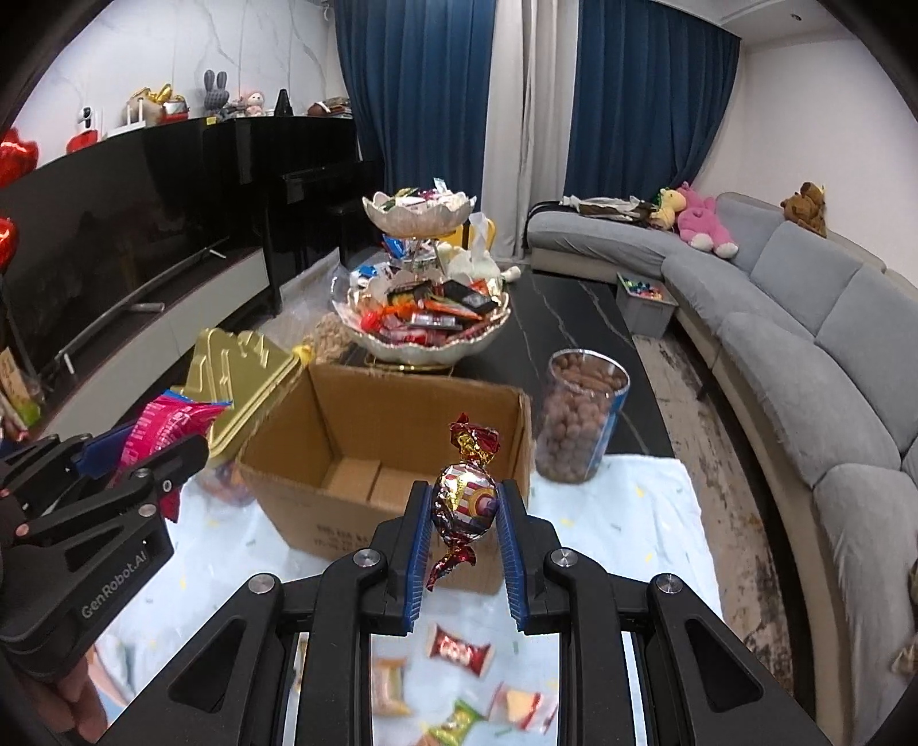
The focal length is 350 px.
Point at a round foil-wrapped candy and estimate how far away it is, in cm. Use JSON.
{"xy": [465, 500], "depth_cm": 11.0}
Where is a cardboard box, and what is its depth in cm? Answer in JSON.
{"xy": [356, 425], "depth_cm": 39.0}
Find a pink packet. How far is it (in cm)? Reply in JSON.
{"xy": [167, 425], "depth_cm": 12.3}
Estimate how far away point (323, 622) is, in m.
0.05
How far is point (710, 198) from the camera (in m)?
1.83
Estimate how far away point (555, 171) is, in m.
2.10
